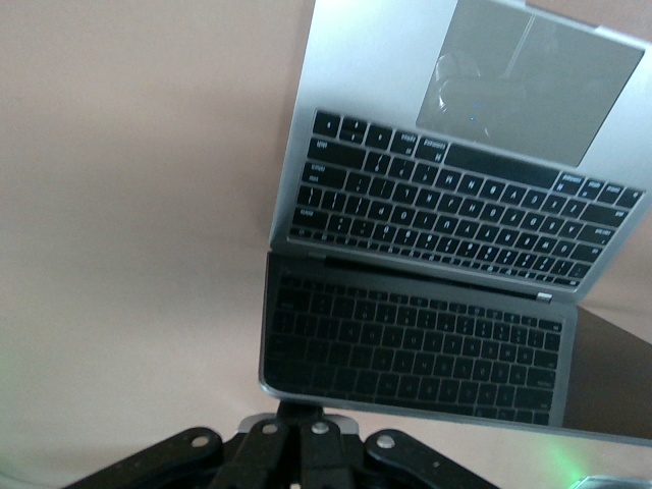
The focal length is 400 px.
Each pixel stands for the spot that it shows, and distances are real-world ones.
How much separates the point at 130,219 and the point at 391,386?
23.3 cm

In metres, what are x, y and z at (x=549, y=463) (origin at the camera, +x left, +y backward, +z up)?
(-0.301, -0.534, -0.292)

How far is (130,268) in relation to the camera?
331 millimetres

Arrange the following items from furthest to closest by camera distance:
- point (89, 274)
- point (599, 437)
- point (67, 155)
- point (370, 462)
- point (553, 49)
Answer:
point (89, 274)
point (67, 155)
point (553, 49)
point (599, 437)
point (370, 462)

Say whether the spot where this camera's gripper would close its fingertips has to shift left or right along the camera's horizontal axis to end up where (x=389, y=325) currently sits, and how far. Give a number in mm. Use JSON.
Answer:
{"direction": "right", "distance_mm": 52}

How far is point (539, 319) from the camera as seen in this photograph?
337 mm

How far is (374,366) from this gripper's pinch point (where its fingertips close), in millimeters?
74

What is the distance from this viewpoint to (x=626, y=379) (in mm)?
283

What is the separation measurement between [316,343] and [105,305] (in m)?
0.225

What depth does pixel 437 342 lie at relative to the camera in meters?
0.265

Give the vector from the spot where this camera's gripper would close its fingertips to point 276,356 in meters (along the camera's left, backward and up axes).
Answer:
(0.018, -0.048, 0.005)

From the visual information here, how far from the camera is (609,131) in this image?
29.0 cm

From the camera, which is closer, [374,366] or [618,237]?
[374,366]

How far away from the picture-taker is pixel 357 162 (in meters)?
0.290

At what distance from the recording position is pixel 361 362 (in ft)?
0.750

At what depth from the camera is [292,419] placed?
0.416 feet

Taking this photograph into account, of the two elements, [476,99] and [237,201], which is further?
[237,201]

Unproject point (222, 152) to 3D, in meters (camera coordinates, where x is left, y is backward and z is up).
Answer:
(0.077, -0.286, 0.070)

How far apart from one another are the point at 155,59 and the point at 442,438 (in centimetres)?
49.5

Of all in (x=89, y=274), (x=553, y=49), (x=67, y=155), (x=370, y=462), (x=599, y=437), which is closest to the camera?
(x=370, y=462)

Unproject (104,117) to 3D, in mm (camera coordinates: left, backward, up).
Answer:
(154, -268, 90)

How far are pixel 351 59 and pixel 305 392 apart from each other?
0.684ft

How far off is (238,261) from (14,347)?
237 mm

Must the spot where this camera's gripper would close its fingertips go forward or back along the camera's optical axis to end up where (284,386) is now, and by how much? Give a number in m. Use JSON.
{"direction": "forward", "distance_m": 0.028}

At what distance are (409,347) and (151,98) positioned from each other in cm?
23.7

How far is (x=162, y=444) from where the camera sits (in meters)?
0.108

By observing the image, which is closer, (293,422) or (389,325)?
(293,422)
